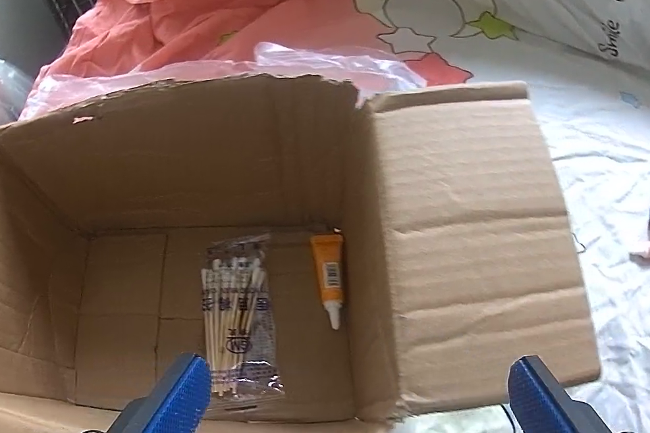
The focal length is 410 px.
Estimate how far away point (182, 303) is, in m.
0.291
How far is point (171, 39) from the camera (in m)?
0.409
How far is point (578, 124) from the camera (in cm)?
40.4
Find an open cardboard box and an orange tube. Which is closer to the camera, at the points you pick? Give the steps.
Open cardboard box: at (474, 219), depth ~ 15.6 cm
Orange tube: at (329, 278), depth ~ 29.6 cm
Depths: 15.6 < 29.6
Closer to the camera: open cardboard box
